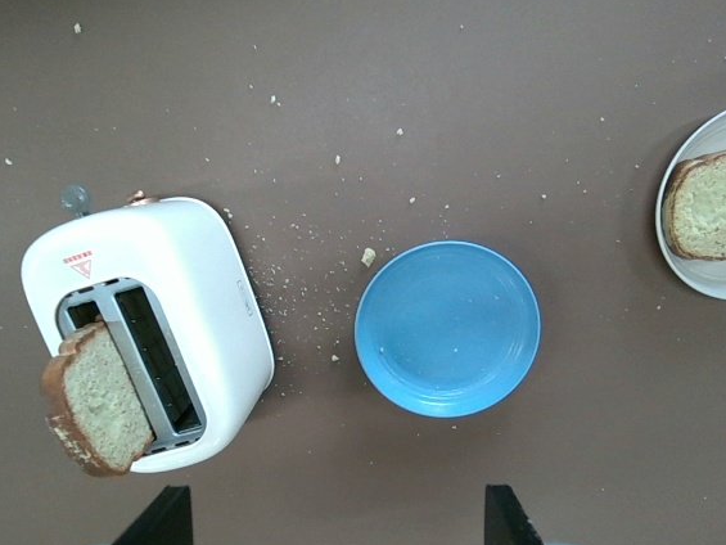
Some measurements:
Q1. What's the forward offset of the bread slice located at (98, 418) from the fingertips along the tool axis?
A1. 193 mm

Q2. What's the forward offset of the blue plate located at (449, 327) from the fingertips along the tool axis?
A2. 387 mm

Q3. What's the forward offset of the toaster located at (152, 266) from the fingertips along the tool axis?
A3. 222 mm

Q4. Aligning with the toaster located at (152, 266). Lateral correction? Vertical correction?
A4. 158 mm to the left; 74 mm up

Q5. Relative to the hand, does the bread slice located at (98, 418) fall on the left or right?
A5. left

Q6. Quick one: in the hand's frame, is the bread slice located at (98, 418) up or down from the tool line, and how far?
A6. 36 mm down

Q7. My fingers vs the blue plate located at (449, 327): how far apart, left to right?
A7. 95 mm to the right

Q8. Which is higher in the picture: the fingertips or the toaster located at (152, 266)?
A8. the toaster located at (152, 266)

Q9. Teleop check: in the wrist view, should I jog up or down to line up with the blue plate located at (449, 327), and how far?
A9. 7 mm up

